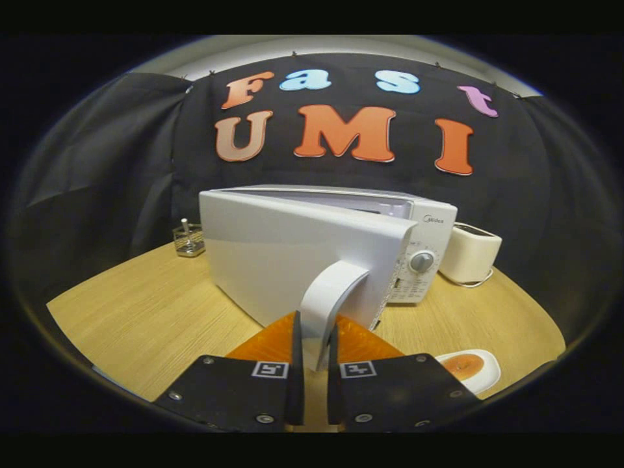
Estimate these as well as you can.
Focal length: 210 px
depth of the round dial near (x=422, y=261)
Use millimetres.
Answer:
About 302 mm.
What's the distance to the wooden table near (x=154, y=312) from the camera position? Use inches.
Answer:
About 11.0 in.
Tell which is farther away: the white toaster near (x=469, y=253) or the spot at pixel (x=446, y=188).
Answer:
The spot at pixel (x=446, y=188).
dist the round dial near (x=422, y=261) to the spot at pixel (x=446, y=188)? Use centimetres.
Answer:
About 54.0 cm.
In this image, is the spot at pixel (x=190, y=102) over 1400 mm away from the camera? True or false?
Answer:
False.
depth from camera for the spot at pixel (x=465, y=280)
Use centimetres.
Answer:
About 40.8 cm.
